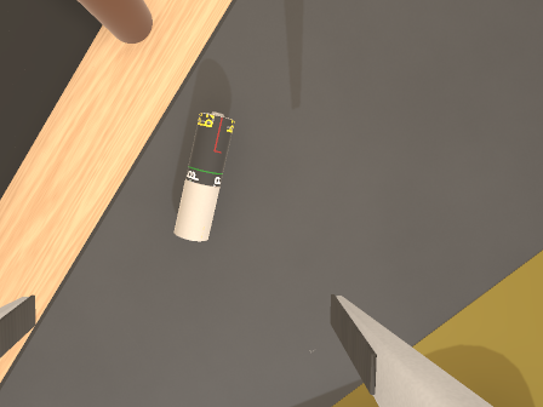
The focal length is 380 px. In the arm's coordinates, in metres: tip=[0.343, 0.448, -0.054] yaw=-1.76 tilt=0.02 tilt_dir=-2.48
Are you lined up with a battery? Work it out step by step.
Battery: pixel (204, 176)
Spot straight below the gripper: (194, 265)
Gap right in the picture ~ 0.004 m
Gap up in the picture ~ 0.041 m
Picture right, in the arm's axes = (cos(yaw), sin(yaw)) = (cos(-1.76), sin(-1.76)) = (-0.188, -0.982)
Picture up, in the arm's axes = (-sin(yaw), cos(yaw)) = (0.982, -0.188)
Move = gap right * picture right + gap up * picture up = 0.004 * (-0.188, -0.982) + 0.041 * (0.982, -0.188) = (0.040, -0.012) m
Goal = tip + move = (0.343, 0.448) + (0.040, -0.012) = (0.383, 0.436) m
Distance to move = sqrt(0.040**2 + (-0.012)**2) = 0.042 m
Lined up (within 0.02 m)? 0.042 >= 0.02, so no
